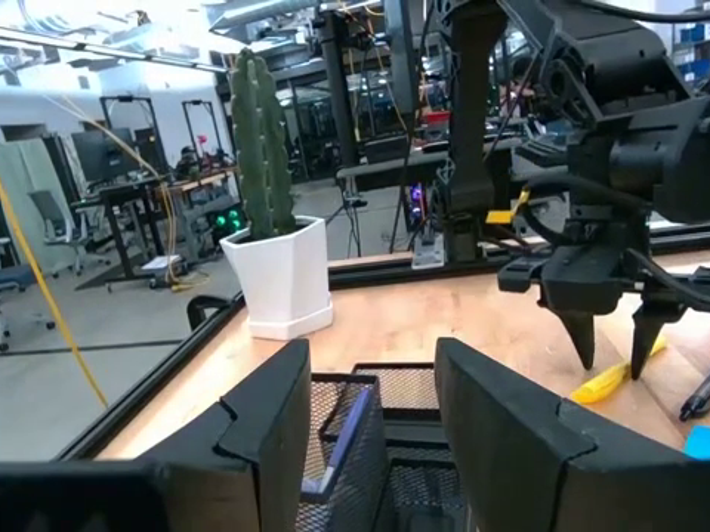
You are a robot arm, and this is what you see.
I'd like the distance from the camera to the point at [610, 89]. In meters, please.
About 0.363 meters from the camera.
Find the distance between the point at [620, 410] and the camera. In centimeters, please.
39.2 centimeters, roughly.
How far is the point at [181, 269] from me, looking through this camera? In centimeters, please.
Close to 417.8 centimeters.
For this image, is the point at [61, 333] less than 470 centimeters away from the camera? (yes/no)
yes
